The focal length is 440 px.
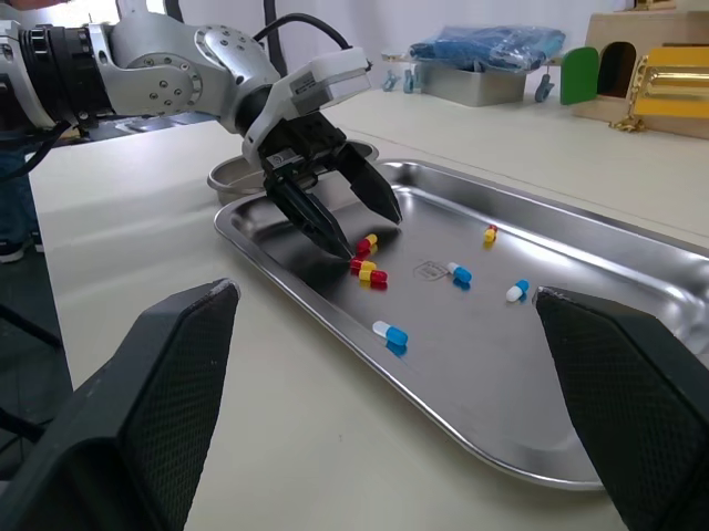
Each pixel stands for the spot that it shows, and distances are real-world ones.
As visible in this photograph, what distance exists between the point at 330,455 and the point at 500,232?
0.221 meters

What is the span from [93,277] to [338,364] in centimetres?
20.6

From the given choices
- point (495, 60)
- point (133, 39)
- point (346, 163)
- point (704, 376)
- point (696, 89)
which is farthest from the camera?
point (495, 60)

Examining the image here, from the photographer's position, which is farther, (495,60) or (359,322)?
(495,60)

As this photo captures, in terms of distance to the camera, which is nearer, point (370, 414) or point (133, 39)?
point (370, 414)

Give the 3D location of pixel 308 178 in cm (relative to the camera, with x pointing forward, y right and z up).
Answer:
(33.1, -3.6, 7.0)

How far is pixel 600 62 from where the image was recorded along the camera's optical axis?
1.837ft

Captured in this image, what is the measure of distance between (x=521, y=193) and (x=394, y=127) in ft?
1.070

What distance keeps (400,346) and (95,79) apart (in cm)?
26.2

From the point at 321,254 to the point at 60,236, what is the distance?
0.237m

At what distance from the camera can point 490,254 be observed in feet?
0.988

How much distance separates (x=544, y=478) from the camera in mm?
134

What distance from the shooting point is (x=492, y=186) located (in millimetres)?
341

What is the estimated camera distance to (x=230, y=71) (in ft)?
1.002

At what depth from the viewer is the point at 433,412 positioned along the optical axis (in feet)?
0.526

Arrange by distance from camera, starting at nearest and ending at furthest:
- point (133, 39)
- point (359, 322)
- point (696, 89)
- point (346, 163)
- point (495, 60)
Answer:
point (359, 322) → point (133, 39) → point (346, 163) → point (696, 89) → point (495, 60)

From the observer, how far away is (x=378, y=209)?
13.55 inches

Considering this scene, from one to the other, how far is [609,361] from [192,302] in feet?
0.247

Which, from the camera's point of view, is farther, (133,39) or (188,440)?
(133,39)

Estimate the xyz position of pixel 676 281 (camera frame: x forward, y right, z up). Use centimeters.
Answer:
(24.8, 18.8, -0.7)

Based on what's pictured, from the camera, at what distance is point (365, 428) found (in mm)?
185

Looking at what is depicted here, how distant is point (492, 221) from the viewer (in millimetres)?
340

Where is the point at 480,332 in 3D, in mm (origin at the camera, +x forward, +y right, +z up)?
(234, 68, -34)
